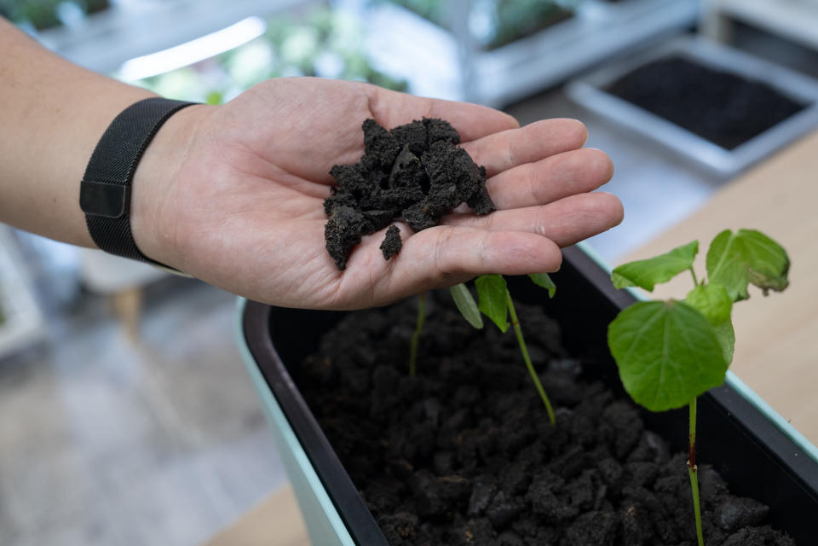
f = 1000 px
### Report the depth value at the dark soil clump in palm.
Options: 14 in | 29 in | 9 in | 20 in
14 in

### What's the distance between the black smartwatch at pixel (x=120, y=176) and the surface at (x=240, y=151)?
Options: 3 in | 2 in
2 in

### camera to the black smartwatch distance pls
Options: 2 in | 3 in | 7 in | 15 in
15 in

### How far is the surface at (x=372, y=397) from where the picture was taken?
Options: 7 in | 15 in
15 in

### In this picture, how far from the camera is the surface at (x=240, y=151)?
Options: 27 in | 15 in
15 in

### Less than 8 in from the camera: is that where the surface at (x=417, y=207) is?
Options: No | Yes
No

